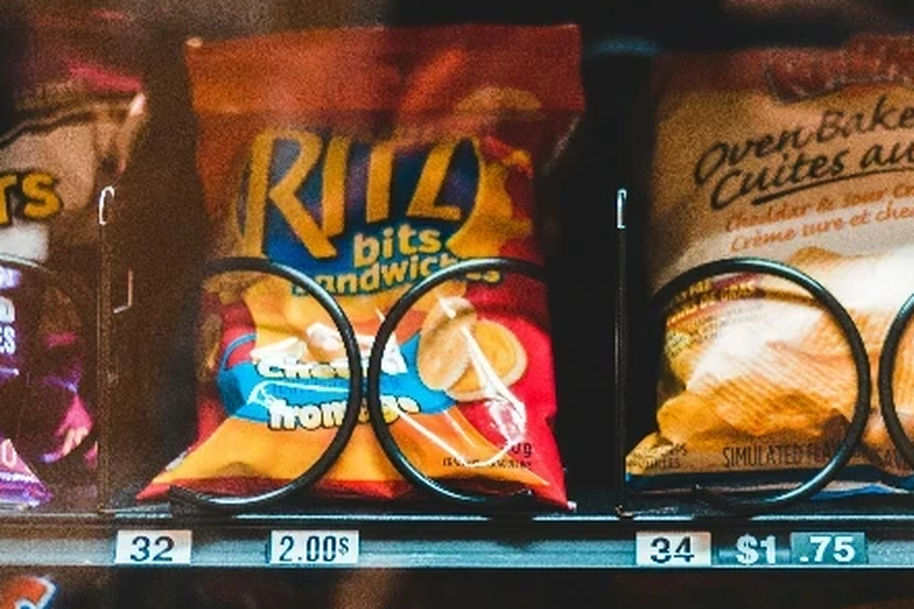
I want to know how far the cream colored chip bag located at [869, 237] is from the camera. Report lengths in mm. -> Looks like 577 mm.
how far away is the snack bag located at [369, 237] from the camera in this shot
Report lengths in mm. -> Its depth is about 582 mm.
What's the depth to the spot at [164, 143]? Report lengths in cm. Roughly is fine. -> I'd estimate 63 cm.
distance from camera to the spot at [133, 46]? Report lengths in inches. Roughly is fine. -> Estimated at 24 in.
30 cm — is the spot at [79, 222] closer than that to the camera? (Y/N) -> N.
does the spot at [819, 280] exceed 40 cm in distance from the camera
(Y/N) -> Y.
